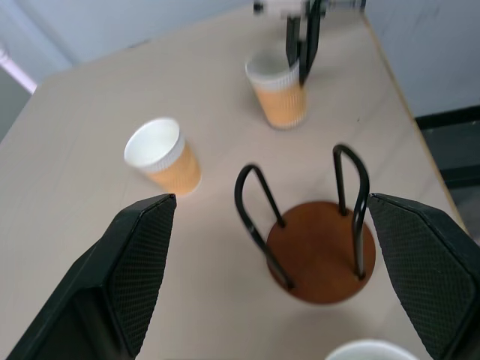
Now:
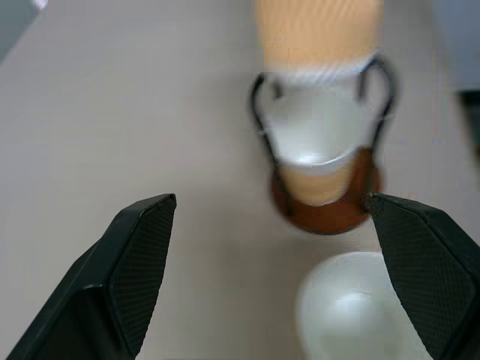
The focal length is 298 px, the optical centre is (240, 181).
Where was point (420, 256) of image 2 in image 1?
on the gripper
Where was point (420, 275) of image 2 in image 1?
on the gripper
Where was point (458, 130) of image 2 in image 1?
[435, 178]
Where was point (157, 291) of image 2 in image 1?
on the gripper
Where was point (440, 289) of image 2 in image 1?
on the gripper
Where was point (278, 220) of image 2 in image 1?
[278, 287]
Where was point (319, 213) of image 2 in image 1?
[317, 278]
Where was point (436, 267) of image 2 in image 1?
on the gripper
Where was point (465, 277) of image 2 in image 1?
on the gripper
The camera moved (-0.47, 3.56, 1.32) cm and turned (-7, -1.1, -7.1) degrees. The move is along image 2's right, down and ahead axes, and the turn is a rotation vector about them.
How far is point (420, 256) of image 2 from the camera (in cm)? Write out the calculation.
In image 1: it moves with the camera, so can't triangulate
Depth by eye ≈ 7.5 cm
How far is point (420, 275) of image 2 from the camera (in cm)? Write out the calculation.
In image 1: it moves with the camera, so can't triangulate
Depth by eye ≈ 7.5 cm
